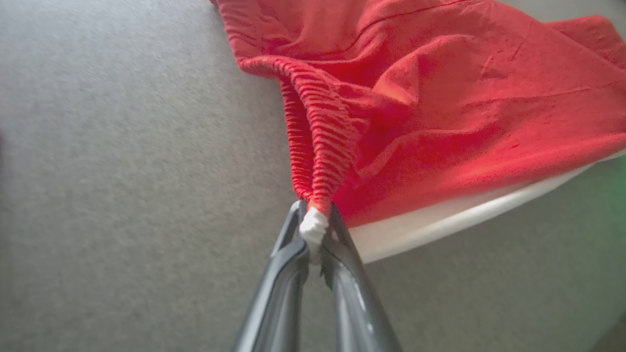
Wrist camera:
the garment located at (451, 106) distance to camera: 0.17 m
the point at (529, 332) distance to camera: 0.14 m
the point at (499, 15) distance to camera: 0.21 m
the point at (58, 320) distance to camera: 0.09 m
